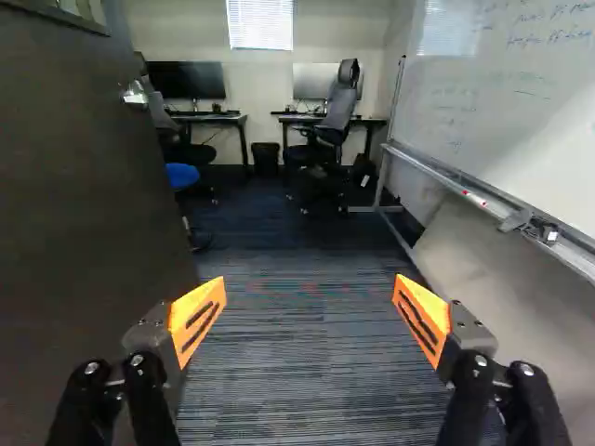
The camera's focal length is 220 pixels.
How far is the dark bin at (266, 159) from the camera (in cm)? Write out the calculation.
Physical size ≈ 30.5 cm
Endpoints: (254, 159), (277, 159)
Apparent size = 277 − 254 = 23 px
Distance = focal length × physical size / apparent size = 220 × 30.5 / 23 = 291.7 cm
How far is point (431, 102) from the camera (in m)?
1.216
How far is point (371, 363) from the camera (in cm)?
96.9
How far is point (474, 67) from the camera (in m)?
0.909
